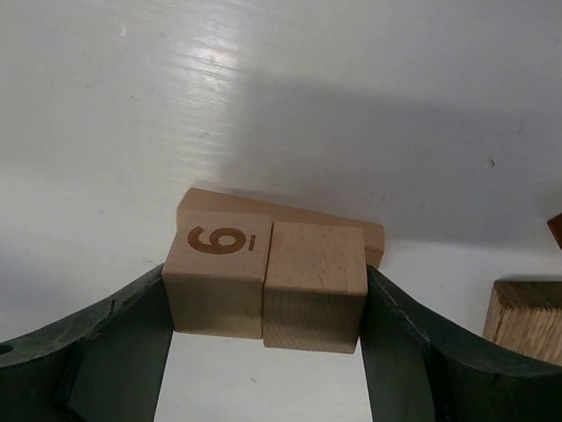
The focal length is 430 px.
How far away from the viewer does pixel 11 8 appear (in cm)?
13.5

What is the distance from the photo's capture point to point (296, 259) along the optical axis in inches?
5.20

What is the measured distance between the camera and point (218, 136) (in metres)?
0.15

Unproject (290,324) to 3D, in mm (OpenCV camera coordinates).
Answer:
(3, 35, 132)

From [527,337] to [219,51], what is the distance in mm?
151

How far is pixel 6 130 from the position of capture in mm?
162

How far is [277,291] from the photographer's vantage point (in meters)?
0.12

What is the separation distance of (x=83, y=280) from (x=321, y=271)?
13.2 cm

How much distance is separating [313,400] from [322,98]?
0.17m

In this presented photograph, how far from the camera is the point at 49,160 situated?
167 mm

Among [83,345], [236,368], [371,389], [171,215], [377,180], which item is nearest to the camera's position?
[83,345]

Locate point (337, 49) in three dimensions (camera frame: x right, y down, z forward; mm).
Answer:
(17, -47, 127)

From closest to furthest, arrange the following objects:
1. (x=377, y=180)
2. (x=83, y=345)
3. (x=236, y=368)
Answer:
(x=83, y=345)
(x=377, y=180)
(x=236, y=368)

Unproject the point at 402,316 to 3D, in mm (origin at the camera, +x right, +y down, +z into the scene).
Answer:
(27, 23, 95)

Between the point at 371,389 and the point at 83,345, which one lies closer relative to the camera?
the point at 83,345

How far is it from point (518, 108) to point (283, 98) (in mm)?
71

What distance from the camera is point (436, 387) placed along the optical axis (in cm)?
7.0

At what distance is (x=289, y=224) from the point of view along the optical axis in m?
0.14

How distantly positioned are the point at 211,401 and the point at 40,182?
0.16 m

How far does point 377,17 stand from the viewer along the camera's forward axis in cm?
12.1

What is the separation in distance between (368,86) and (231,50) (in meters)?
0.04

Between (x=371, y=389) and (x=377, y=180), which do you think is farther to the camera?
(x=377, y=180)

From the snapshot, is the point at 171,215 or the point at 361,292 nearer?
the point at 361,292
